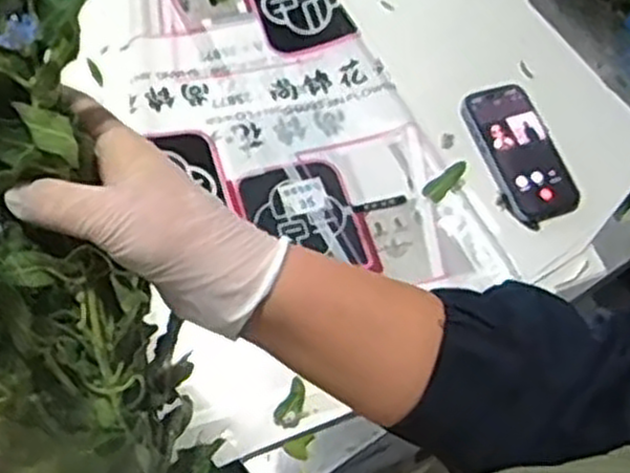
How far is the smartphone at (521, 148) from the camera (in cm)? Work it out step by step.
Edge pixels: (484, 90), (552, 219)
Real size across the view: about 14.7 cm
Apparent size = sqrt((552 - 484)^2 + (219 - 90)^2) = 146 px
Focal length: about 800 px
Depth = focal length * real size / apparent size = 800 * 14.7 / 146 = 80.5 cm
